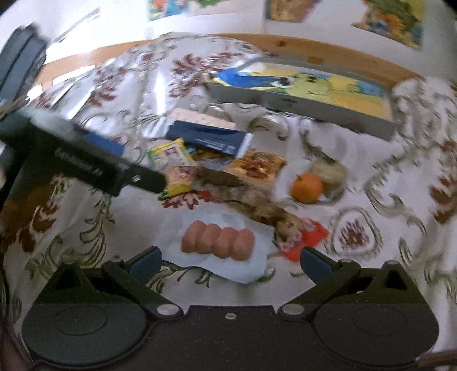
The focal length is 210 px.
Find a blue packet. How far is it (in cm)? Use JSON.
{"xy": [208, 137], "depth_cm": 31.2}
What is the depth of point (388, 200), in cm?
21.9
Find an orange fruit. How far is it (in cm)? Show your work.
Position in the image: (306, 187)
Endpoints: (294, 180), (321, 195)
Apparent size = sqrt((321 - 294)^2 + (195 - 180)^2) = 31 px
True size ≈ 3.5 cm
Depth = focal length * true size / apparent size = 210 * 3.5 / 31 = 23.7 cm
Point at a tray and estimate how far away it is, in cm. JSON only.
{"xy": [303, 100], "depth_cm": 29.9}
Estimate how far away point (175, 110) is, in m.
0.359
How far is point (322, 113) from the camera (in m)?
0.297
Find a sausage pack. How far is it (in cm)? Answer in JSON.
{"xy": [218, 240], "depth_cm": 18.0}
